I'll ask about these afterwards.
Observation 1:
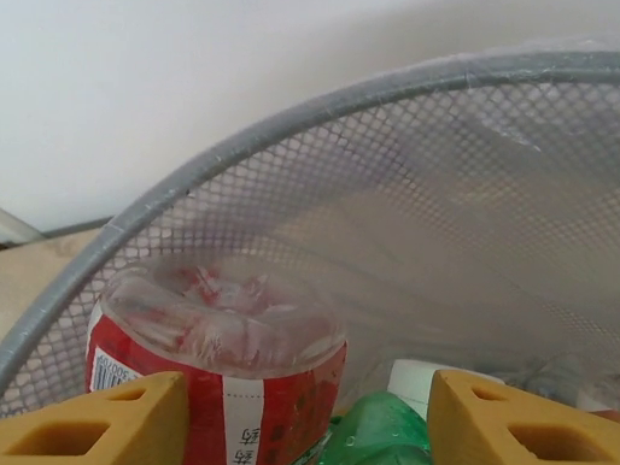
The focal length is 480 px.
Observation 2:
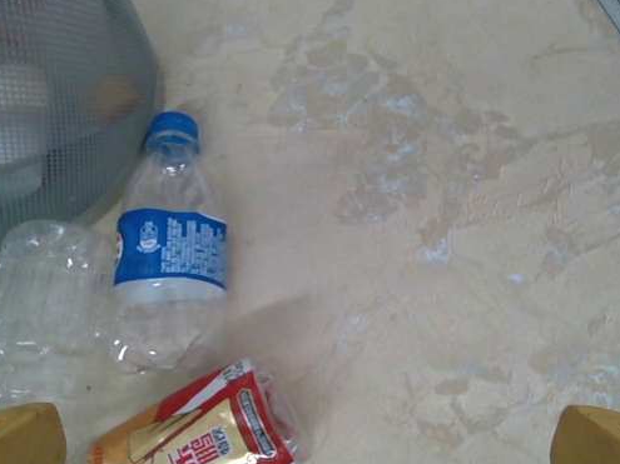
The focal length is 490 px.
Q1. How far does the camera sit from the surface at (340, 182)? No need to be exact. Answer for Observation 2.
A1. 12 inches

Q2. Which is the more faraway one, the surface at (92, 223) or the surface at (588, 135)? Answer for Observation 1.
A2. the surface at (92, 223)

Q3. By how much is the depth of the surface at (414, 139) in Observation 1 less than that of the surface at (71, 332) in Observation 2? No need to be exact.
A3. 5 inches

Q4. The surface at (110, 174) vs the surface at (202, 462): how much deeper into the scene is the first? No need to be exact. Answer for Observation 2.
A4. 3 inches

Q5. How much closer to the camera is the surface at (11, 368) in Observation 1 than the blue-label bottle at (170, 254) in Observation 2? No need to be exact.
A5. 6 inches

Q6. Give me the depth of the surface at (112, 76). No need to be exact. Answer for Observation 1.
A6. 15 inches

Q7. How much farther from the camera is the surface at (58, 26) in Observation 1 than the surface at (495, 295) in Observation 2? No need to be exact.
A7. 2 inches

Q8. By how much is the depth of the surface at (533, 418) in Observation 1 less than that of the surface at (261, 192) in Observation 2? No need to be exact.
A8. 10 inches

